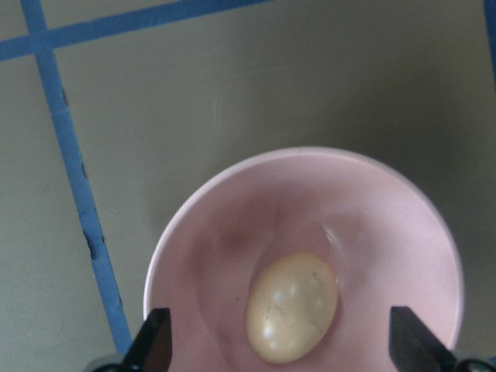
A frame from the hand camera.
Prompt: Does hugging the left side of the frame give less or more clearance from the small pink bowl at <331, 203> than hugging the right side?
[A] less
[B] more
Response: [B]

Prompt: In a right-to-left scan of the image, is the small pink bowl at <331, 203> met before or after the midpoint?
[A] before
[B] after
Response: [A]

